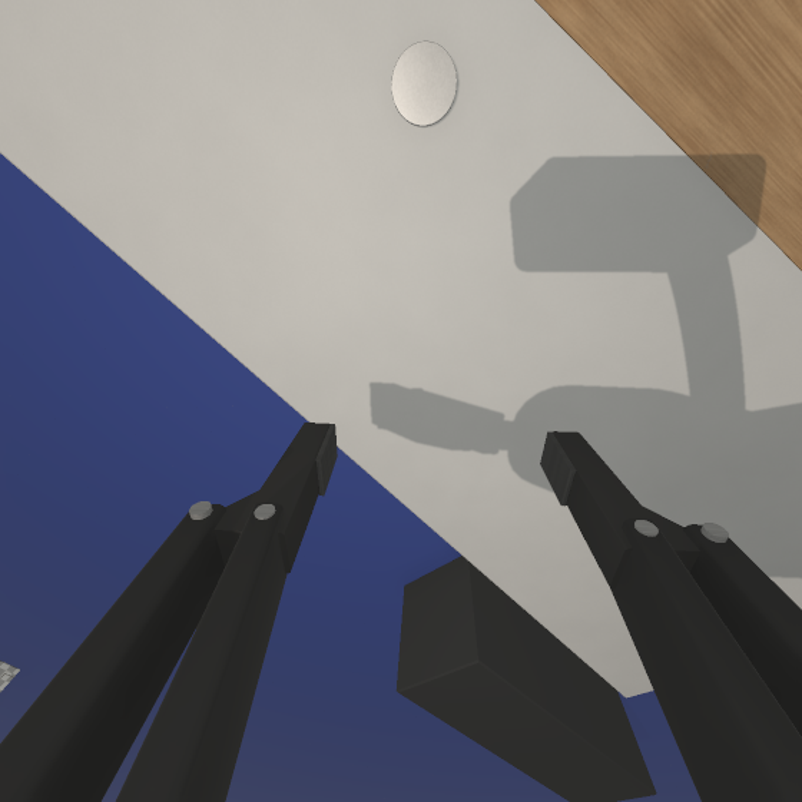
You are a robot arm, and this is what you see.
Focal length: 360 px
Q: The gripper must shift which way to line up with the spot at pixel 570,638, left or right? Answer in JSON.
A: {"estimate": "right"}
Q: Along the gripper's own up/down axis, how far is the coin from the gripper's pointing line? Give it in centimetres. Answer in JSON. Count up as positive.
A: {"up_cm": 10.9}
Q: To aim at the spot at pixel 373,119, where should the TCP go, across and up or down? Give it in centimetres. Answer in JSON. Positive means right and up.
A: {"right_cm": -2.5, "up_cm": 10.1}
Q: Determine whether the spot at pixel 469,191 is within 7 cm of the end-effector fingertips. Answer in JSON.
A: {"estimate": false}
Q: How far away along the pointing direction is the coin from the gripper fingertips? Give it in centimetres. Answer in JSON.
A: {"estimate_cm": 4.4}
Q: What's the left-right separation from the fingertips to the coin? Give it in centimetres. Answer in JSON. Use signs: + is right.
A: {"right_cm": -0.8}
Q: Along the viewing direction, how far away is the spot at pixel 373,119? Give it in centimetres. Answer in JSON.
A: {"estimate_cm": 12.4}
